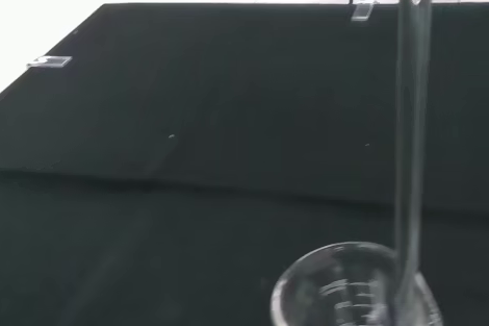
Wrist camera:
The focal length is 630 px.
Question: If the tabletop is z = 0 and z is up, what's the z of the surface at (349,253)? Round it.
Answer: 9cm.

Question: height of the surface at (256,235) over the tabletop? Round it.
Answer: 0cm.

